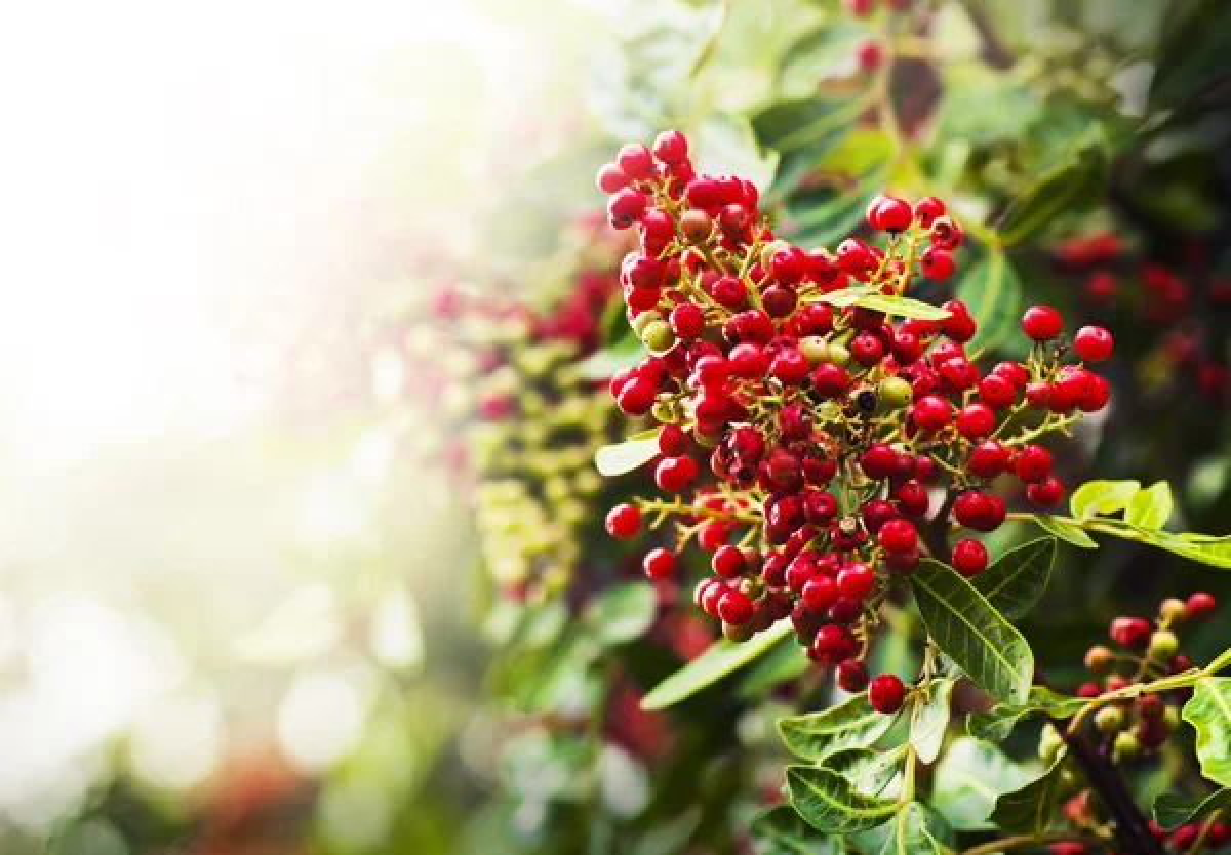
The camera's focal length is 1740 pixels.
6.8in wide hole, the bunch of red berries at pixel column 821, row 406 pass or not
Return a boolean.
true
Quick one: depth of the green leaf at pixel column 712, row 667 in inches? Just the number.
11.7
